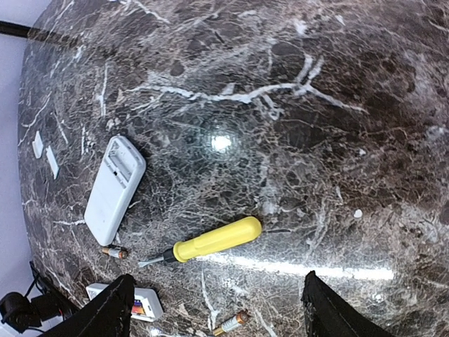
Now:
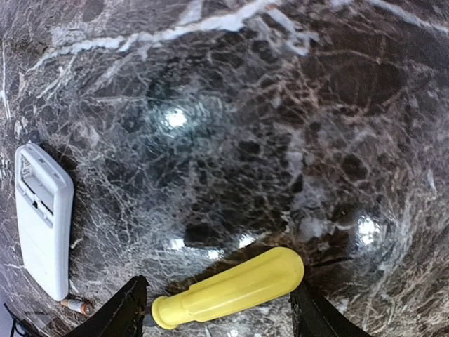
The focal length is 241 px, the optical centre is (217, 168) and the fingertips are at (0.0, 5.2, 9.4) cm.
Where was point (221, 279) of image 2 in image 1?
[217, 228]
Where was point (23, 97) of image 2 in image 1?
[119, 105]
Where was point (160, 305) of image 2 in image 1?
[179, 244]
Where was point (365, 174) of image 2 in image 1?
[298, 182]
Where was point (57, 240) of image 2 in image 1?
[124, 198]
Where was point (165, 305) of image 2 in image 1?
[183, 244]
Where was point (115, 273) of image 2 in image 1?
[155, 226]
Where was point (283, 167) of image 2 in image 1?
[257, 173]
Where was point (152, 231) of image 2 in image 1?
[187, 199]
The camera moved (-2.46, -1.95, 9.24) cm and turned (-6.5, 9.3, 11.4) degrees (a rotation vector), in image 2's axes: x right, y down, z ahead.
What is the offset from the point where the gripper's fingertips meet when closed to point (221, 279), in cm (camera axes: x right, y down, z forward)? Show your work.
Same point in image 1: (217, 228)
Lens distortion: small
Without the rotation = (217, 228) rotated by (6.5, -9.3, -11.4) degrees = (187, 203)
Disparity in y = 203 - 279 = -76 px
Pixels from centre = 203 - 168 = 35 px
Depth = (focal length · move down - pixels from centre · move ahead) / disparity = (241 · (-1.95) - 35 · 9.24) / (-76) = (-469.95 - 323.4) / (-76) = -793.35 / (-76) = 10.4 cm
Right of the camera ≈ 0.2 cm
Down from the camera ≈ 5.1 cm
From the fingertips = (right, down, depth) - fingertips = (0.2, 5.1, 10.4) - (0.0, 5.2, 9.4) = (0.2, -0.1, 1.0) cm
Is that point where the fingertips would close? maybe
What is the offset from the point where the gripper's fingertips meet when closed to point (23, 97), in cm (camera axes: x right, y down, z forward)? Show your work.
Same point in image 1: (119, 105)
Lens distortion: too large to triangulate
Estimated depth ≈ 12.7 cm
Right of the camera ≈ -13.8 cm
Down from the camera ≈ -5.1 cm
From the fingertips = (right, down, depth) - fingertips = (-13.8, -5.1, 12.7) - (0.0, 5.2, 9.4) = (-13.8, -10.3, 3.3) cm
Is that point where the fingertips would close? no
